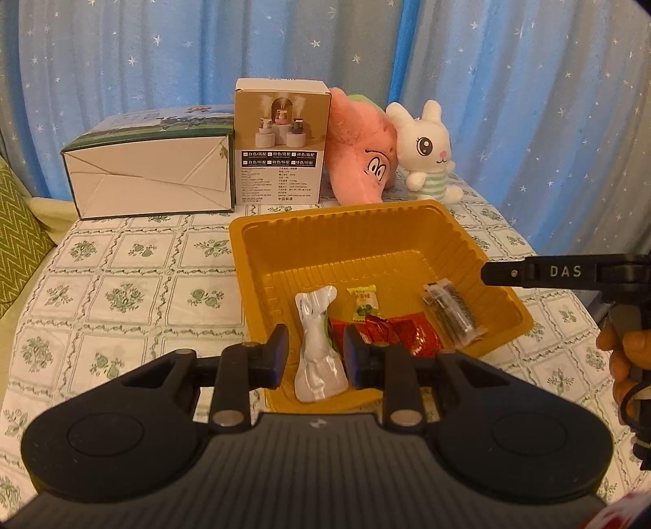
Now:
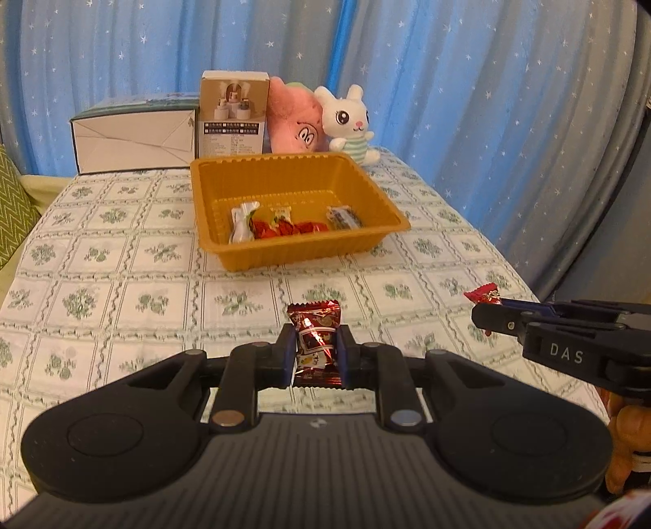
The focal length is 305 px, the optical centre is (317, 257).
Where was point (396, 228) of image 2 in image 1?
[517, 329]
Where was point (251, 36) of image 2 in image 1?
[292, 33]
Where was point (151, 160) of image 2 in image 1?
[172, 204]
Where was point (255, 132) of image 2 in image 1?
[312, 165]
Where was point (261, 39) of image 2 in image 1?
[304, 37]
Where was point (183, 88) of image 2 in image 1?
[210, 100]
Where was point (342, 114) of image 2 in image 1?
[424, 142]
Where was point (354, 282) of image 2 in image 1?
hidden
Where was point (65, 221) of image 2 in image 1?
[61, 300]
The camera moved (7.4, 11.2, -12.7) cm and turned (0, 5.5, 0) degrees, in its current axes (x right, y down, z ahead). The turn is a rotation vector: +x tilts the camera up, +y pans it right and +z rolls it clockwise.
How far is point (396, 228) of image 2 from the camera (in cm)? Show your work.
In image 1: (517, 329)
Lens distortion: too large to triangulate
Estimated depth ≈ 39.4 cm
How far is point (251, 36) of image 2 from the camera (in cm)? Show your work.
In image 1: (292, 33)
Lens distortion: too large to triangulate
Estimated depth ≈ 66.1 cm
